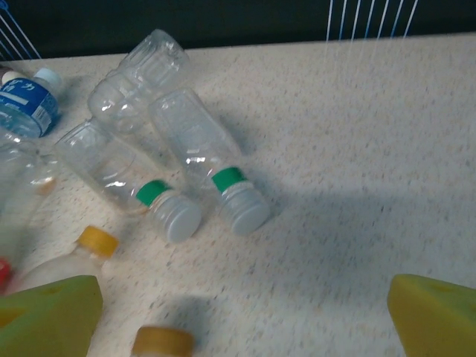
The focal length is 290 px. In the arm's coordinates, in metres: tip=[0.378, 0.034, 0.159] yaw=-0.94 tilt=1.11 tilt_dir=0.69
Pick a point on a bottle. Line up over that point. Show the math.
Bottle: pixel (207, 152)
Spot straight below the gripper: (267, 350)
Error right in the picture ≈ -0.042 m
Error up in the picture ≈ 0.149 m
Picture right, in the arm's axes = (cos(yaw), sin(yaw)) = (cos(-0.94), sin(-0.94)) = (0.590, -0.808)
Picture up, in the arm's axes = (-sin(yaw), cos(yaw)) = (0.808, 0.590)
Move = error right * picture right + error up * picture up = -0.042 * (0.590, -0.808) + 0.149 * (0.808, 0.590) = (0.096, 0.122) m
Goal = tip + move = (0.378, 0.034) + (0.096, 0.122) = (0.474, 0.156) m
Distance to move = sqrt(0.096^2 + 0.122^2) = 0.155 m
Lined up to begin with (within 0.02 m)? 0.155 >= 0.02, so no
